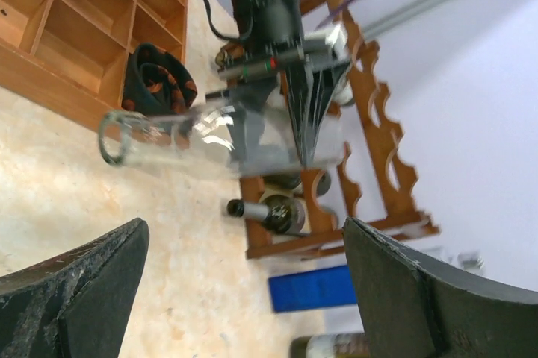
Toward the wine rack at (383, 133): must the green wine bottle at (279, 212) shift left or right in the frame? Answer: right
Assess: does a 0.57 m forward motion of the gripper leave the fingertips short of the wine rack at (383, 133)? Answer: Nope
